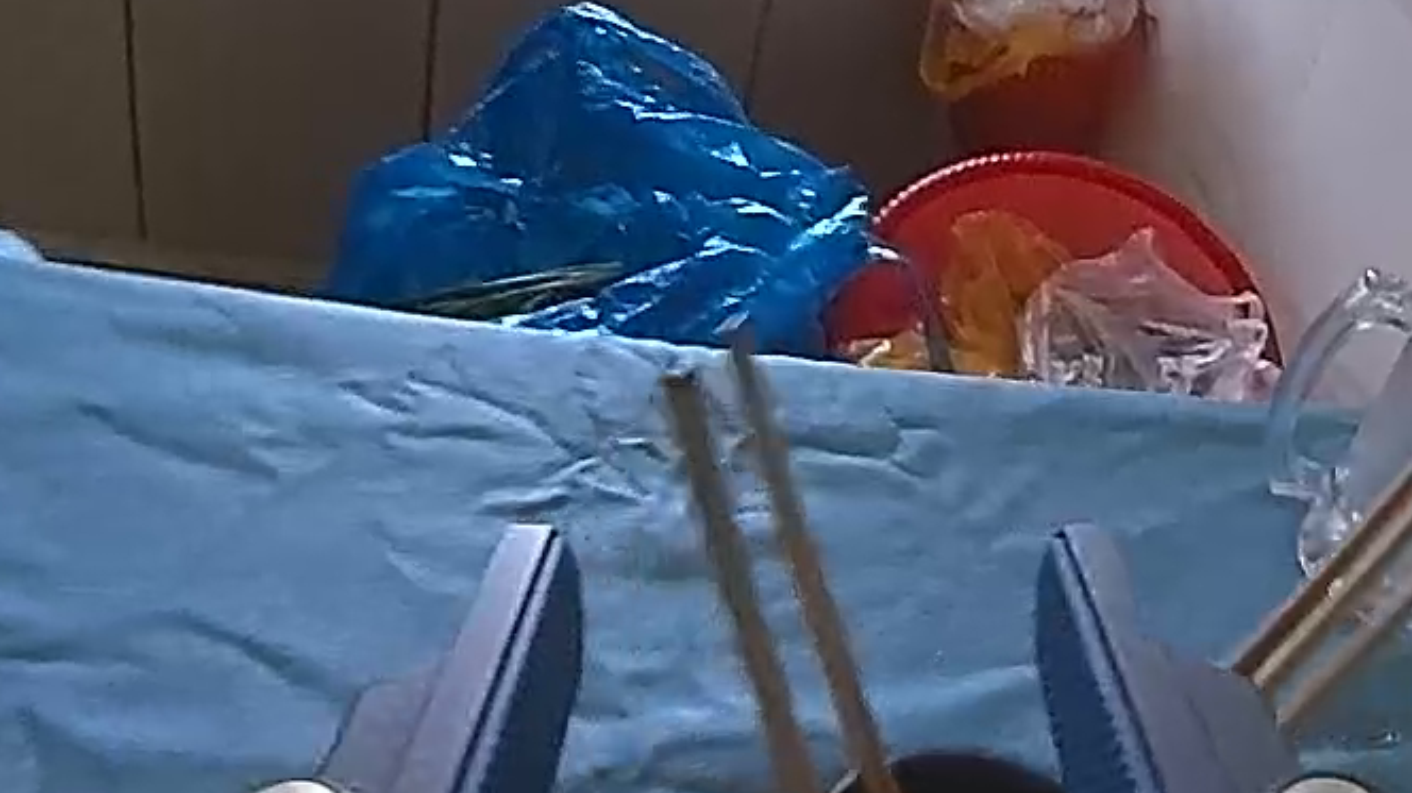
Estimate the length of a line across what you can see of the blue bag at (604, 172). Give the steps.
Real size ≈ 29.5 cm
Endpoints: (413, 145), (866, 209)
Size in the image = √((866 − 413)² + (209 − 145)²) = 457 px
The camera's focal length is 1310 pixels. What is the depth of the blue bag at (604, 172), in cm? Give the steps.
Depth = focal length × real size ÷ size in the image = 1310 × 29.5 ÷ 457 = 84.6 cm
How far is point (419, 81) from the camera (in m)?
1.43
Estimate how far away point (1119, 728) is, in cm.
9.4
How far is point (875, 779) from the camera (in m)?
0.28
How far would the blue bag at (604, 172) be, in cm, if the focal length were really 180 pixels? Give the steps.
Depth = focal length × real size ÷ size in the image = 180 × 29.5 ÷ 457 = 11.6 cm
